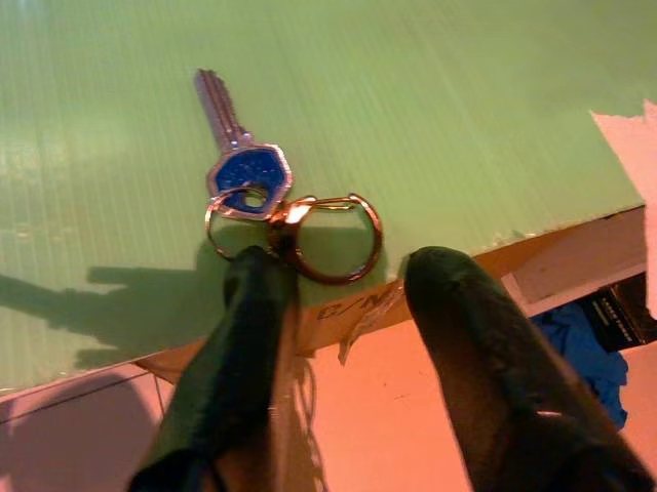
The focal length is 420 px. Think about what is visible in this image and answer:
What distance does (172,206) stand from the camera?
110mm

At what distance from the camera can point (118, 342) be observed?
9.5cm

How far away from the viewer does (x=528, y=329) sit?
71 mm

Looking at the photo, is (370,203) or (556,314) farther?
(556,314)

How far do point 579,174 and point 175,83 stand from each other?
5.21 inches

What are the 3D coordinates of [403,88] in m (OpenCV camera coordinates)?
(0.025, -0.051, 0.140)

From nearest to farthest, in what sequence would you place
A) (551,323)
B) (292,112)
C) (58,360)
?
(58,360), (292,112), (551,323)

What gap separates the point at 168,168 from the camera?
0.114 metres

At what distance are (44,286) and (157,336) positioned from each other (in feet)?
0.100

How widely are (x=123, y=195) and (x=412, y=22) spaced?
0.394 ft

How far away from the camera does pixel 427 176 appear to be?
0.127 metres

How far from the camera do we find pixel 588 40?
6.32 inches

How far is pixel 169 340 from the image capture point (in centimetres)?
10.4

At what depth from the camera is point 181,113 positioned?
0.139 metres

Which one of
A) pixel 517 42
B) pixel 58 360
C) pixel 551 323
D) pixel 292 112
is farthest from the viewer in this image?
pixel 551 323

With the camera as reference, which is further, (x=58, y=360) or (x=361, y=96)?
(x=361, y=96)

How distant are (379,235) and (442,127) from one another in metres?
0.041

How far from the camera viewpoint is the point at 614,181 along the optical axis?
0.135 meters

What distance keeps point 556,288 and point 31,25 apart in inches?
26.62

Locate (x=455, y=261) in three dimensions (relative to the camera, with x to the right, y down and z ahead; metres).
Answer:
(0.031, 0.006, 0.104)

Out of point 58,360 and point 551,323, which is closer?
point 58,360

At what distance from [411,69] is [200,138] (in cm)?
7.6

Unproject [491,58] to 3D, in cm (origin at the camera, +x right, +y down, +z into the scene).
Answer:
(5.9, -6.6, 15.2)
